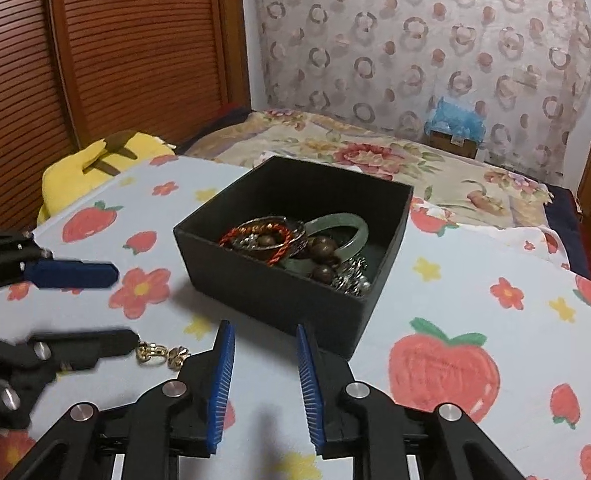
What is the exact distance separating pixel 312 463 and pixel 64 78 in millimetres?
990

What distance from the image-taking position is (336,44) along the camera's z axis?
173.3 centimetres

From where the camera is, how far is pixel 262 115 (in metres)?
1.333

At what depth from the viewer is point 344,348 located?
0.551 feet

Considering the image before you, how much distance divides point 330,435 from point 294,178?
22.8cm

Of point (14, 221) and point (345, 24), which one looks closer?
point (14, 221)

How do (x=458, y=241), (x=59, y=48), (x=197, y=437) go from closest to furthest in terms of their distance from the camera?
(x=197, y=437) → (x=458, y=241) → (x=59, y=48)

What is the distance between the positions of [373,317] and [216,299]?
11.1cm

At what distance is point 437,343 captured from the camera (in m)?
0.179

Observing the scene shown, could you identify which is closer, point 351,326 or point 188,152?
point 351,326

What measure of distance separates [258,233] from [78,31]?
908mm

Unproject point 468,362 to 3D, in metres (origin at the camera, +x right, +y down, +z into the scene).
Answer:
(0.115, 0.077, 0.166)

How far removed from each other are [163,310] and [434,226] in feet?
0.830

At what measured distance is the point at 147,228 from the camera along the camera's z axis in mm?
288

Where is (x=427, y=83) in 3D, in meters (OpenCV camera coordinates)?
(0.856, -0.994, 1.637)

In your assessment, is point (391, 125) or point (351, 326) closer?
point (351, 326)

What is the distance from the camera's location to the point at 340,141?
1.241 metres

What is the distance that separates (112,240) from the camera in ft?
0.900

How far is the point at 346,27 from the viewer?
163.1 centimetres

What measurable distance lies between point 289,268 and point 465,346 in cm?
13.6

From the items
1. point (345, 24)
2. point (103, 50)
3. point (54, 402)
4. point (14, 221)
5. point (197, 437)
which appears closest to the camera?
point (197, 437)

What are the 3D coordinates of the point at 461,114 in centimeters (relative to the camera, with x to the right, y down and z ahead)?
(103.7, -77.9, 158.1)

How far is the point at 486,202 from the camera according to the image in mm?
885
